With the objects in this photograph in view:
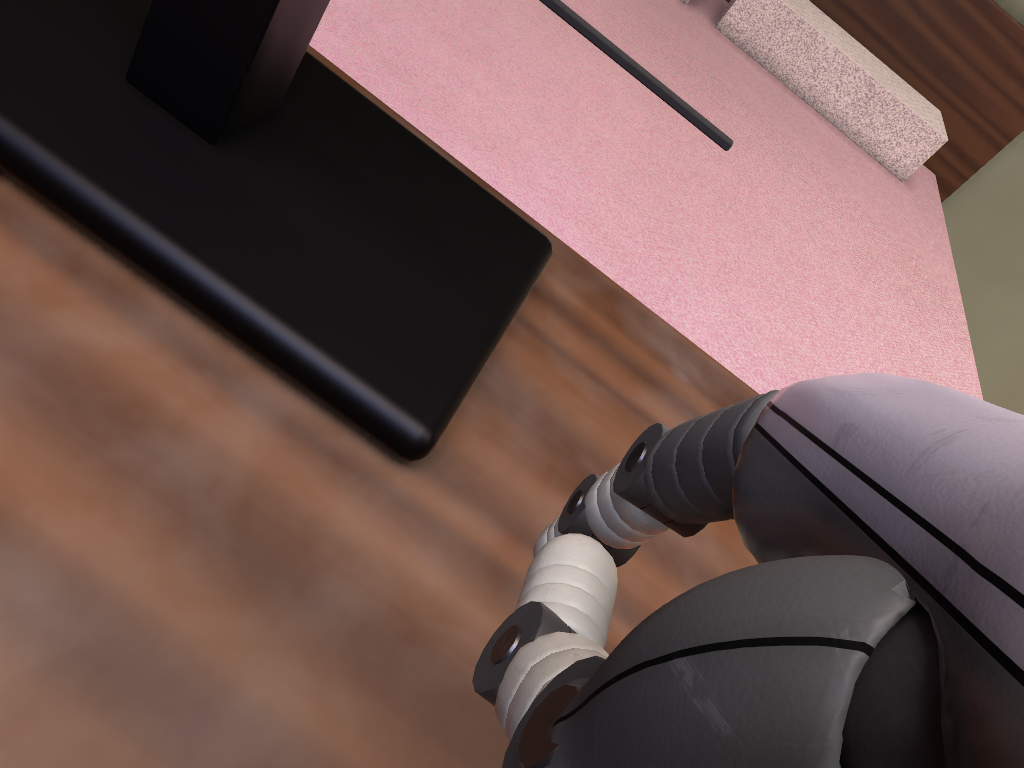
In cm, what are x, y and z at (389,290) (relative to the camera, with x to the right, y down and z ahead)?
(-4.6, -3.5, 34.4)

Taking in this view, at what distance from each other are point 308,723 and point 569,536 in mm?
121

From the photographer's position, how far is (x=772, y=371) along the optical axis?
1.063 meters

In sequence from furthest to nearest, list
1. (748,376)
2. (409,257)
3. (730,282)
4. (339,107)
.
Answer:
(730,282) → (748,376) → (339,107) → (409,257)

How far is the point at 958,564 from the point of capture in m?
0.070

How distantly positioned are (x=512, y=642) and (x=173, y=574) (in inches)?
5.58

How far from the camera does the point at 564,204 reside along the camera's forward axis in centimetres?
103.7

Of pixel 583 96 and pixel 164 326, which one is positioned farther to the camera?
pixel 583 96

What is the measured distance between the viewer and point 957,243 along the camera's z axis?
236.4cm

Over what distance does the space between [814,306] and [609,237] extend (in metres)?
0.373

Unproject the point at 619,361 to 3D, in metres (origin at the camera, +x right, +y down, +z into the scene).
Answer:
(0.051, -0.011, 0.436)

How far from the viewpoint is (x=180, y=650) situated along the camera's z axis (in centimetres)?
23.5

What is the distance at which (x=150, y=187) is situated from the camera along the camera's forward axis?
0.308 meters

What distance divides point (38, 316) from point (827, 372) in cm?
102.3

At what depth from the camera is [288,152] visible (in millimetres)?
363

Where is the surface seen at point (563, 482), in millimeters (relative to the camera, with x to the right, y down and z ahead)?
(20, 39, 359)

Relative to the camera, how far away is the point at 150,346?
0.951 ft

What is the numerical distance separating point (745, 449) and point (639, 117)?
4.229 ft

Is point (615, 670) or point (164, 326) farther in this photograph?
point (164, 326)

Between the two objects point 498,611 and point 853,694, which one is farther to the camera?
point 498,611

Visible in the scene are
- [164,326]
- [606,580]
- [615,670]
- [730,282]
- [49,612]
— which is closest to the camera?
[615,670]

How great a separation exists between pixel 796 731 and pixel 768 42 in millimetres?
2010

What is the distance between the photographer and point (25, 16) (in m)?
0.327
